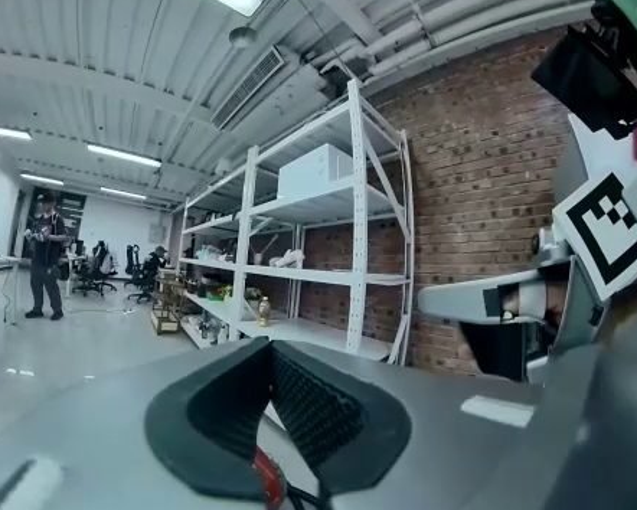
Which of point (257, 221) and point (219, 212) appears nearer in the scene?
point (257, 221)

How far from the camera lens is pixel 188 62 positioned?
1.379 m

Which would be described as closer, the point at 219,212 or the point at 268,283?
the point at 268,283

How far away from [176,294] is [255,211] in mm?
2207

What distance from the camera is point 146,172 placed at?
3644 millimetres

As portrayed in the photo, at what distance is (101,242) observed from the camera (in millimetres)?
3130

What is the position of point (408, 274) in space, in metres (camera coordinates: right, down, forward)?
(0.537, 0.119, 1.313)

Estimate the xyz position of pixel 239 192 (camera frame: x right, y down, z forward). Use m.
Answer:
(-0.875, -0.716, 2.283)

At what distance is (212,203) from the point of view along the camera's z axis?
8.982 feet

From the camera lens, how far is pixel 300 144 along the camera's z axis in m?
1.346

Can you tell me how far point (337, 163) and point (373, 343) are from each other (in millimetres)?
1098

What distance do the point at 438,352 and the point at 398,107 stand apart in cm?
171.5

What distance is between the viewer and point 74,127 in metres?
1.699

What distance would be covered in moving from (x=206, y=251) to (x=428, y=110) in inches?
99.80

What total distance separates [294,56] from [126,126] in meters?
2.794

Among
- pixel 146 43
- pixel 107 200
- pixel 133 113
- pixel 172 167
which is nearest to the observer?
pixel 146 43

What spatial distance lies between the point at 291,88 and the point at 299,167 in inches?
38.64

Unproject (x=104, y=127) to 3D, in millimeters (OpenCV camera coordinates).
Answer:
(-3213, -1982, 1968)

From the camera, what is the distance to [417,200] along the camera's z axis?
1412mm

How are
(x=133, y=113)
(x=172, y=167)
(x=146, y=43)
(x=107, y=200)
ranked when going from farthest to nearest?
1. (x=107, y=200)
2. (x=172, y=167)
3. (x=133, y=113)
4. (x=146, y=43)

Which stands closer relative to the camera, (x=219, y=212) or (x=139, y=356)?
(x=139, y=356)

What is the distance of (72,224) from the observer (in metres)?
3.472

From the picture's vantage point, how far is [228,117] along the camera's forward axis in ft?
6.321
